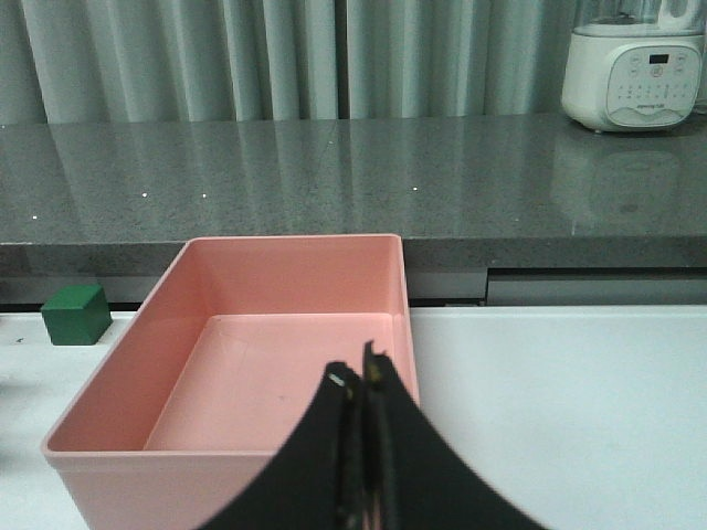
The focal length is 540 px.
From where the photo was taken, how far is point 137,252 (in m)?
0.637

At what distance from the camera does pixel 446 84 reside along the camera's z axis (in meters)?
1.196

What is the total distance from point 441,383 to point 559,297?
213 mm

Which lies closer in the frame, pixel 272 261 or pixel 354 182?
pixel 272 261

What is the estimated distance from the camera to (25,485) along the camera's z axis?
1.449 feet

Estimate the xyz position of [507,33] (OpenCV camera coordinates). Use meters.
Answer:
(0.332, -0.460, 1.154)

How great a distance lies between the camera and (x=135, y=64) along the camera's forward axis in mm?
1183

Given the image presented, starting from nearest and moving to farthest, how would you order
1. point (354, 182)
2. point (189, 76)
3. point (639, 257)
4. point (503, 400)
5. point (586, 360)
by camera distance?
point (503, 400)
point (586, 360)
point (639, 257)
point (354, 182)
point (189, 76)

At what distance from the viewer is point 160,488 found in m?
0.347

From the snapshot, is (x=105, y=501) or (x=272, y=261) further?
(x=272, y=261)

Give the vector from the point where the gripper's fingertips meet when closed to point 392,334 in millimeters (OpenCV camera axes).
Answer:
(45, 59, 491)

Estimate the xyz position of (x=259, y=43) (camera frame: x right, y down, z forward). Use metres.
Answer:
(-0.196, -0.450, 1.180)

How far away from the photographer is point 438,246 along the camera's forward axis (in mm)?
623

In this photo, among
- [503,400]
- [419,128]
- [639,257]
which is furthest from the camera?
[419,128]

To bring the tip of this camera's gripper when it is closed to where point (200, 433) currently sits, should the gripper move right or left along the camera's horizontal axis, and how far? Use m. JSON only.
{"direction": "left", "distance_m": 0.134}

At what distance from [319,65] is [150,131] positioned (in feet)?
1.246

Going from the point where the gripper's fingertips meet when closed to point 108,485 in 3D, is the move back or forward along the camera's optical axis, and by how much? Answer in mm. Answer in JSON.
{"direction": "forward", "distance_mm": 230}

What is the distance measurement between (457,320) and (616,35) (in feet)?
2.015

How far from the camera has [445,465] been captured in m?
0.075

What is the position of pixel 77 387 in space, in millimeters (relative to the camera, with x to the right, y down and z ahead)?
(-273, 136, 552)

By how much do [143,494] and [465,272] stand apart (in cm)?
41.8

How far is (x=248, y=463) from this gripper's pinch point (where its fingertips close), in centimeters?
24.5

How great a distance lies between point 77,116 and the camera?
48.95 inches

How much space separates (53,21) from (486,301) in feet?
3.536

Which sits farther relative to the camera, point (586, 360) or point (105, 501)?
point (586, 360)

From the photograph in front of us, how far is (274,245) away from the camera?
609 millimetres

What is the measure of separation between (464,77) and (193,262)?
0.791 meters
